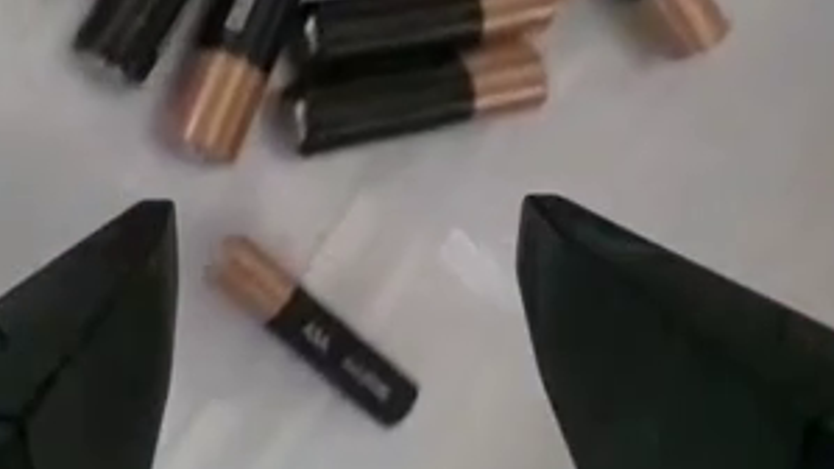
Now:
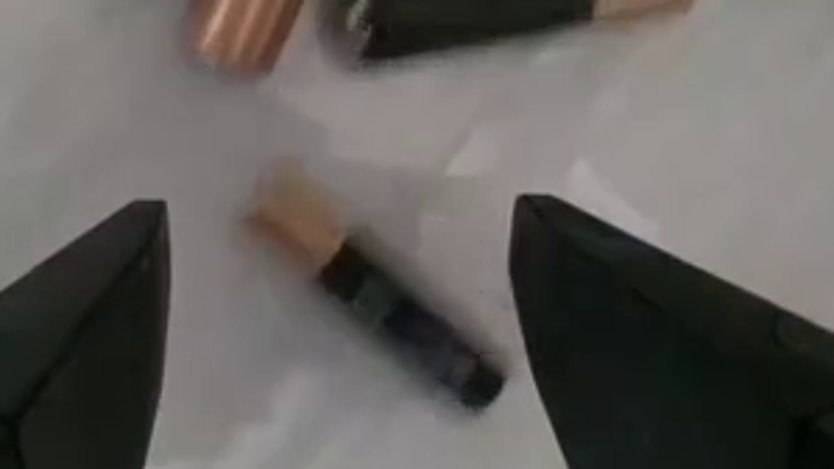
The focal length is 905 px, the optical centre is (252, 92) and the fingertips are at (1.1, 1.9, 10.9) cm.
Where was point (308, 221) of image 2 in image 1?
[262, 278]
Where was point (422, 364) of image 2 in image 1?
[348, 391]
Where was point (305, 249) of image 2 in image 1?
[261, 300]
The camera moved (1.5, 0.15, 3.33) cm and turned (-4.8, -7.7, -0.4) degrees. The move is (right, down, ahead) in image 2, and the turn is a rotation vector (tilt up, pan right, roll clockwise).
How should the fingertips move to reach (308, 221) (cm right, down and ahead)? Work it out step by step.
In image 1: (262, 278)
Lens distortion: small
Without the rotation = (262, 278) rotated by (4.8, 7.7, 0.4) degrees = (383, 202)
Disparity in x = 383 - 308 = 75 px
Pixels from centre = 383 - 252 = 131 px
Depth = (focal length * move right - pixels from centre * move ahead) / disparity = (905 * 1.5 - 131 * 3.33) / 75 = (1357.5 - 436.23) / 75 = 921.27 / 75 = 12.3 cm
Right of the camera = (x - centre x) * depth / focal length = (308 - 252) * 12.3 / 905 = 0.8 cm
Down from the camera = (y - centre y) * depth / focal length = (221 - 92) * 12.3 / 905 = 1.8 cm
Offset = (right, down, depth) - fingertips = (0.8, 1.8, 12.3) - (1.1, 1.9, 10.9) = (-0.3, -0.1, 1.4) cm
Between the fingers? maybe
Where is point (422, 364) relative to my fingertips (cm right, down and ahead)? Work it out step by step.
In image 1: (348, 391)
Lens distortion: small
Without the rotation = (348, 391) rotated by (4.8, 7.7, 0.4) degrees = (468, 316)
Disparity in y = 316 - 364 = -48 px
Pixels from centre = 316 - 92 = 224 px
Depth = (focal length * move down - pixels from centre * move ahead) / disparity = (905 * 0.15 - 224 * 3.33) / (-48) = (135.75 - 745.92) / (-48) = -610.17 / (-48) = 12.7 cm
Right of the camera = (x - centre x) * depth / focal length = (422 - 252) * 12.7 / 905 = 2.4 cm
Down from the camera = (y - centre y) * depth / focal length = (364 - 92) * 12.7 / 905 = 3.8 cm
Offset = (right, down, depth) - fingertips = (2.4, 3.8, 12.7) - (1.1, 1.9, 10.9) = (1.3, 1.9, 1.8) cm
Between the fingers? no
